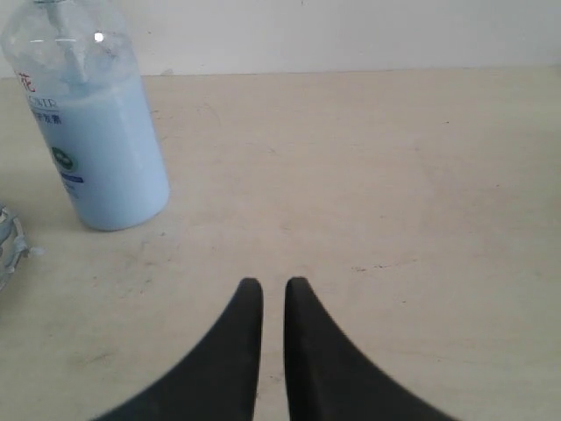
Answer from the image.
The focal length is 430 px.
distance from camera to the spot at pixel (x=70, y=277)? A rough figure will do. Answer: 14 in.
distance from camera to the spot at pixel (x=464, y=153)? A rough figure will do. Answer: 18 in.
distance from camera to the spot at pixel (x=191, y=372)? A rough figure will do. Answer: 3 in.
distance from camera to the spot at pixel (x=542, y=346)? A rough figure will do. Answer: 11 in.
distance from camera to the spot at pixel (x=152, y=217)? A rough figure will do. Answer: 16 in.
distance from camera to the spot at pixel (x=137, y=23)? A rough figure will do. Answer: 25 in.
